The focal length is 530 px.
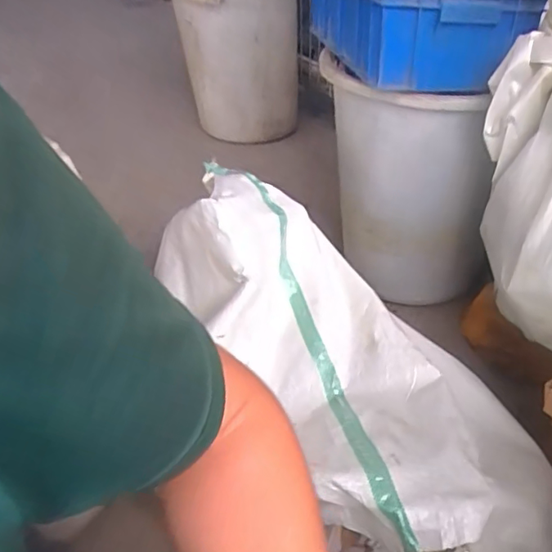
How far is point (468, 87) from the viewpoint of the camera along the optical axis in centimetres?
84.2

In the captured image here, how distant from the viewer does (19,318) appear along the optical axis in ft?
0.689

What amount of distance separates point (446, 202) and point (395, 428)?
0.477 meters

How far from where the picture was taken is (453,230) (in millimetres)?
995

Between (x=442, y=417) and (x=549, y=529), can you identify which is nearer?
(x=549, y=529)

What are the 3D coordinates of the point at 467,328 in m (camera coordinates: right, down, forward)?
(0.409, 0.110, 1.059)

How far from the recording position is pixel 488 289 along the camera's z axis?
99.3 cm

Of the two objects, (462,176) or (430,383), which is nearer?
(430,383)

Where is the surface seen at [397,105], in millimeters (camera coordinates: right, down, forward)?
(203, -272, 862)

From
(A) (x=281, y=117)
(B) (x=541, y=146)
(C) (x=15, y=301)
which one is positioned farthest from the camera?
(A) (x=281, y=117)

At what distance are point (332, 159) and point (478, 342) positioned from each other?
3.420 feet

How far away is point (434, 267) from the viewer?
106.4cm

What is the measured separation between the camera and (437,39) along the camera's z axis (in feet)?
2.589

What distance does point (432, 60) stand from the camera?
32.40 inches

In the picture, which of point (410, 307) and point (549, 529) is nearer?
point (549, 529)

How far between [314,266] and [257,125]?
0.936 m

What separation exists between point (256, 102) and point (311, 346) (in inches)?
41.83

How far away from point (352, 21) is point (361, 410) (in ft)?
1.954

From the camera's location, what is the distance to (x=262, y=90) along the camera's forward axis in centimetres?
168.6

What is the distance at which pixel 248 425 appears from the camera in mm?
360

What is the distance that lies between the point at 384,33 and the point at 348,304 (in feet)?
1.331

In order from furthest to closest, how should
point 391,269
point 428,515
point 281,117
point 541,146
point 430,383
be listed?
point 281,117 → point 391,269 → point 430,383 → point 541,146 → point 428,515

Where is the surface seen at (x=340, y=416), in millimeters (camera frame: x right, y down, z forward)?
(94, 195, 717)
